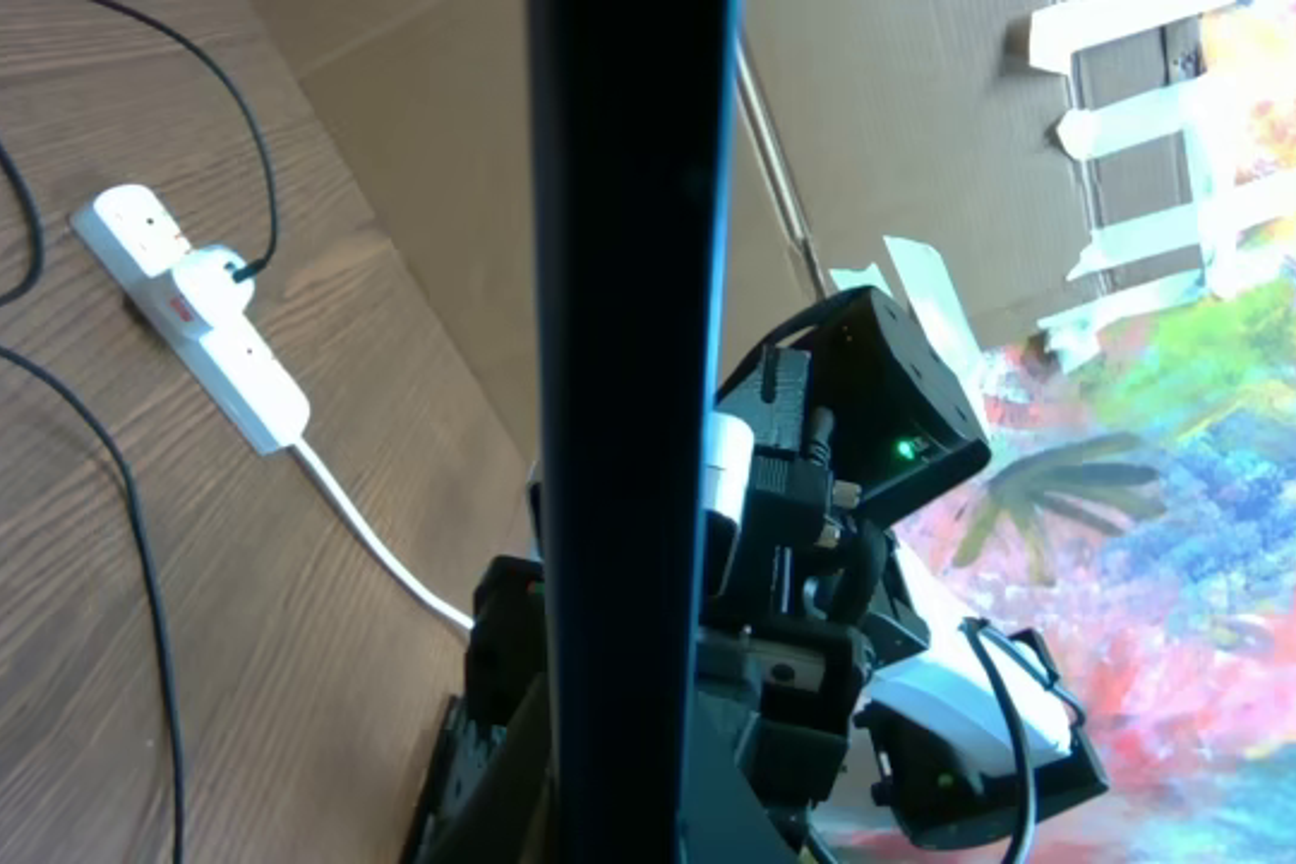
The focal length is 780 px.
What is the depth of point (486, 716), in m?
0.214
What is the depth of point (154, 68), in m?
0.624
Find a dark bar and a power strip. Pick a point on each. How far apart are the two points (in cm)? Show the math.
Dark bar: at (630, 61), depth ≈ 4.2 cm
Power strip: at (176, 277), depth ≈ 50.4 cm
Offset in the image plane ≈ 30.2 cm
Depth offset = 50.4 - 4.2 = 46.2 cm
Distance = √(offset in the image plane² + depth offset²) = √(30.2² + 46.2²) = 55.2 cm
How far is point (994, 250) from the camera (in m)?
0.889
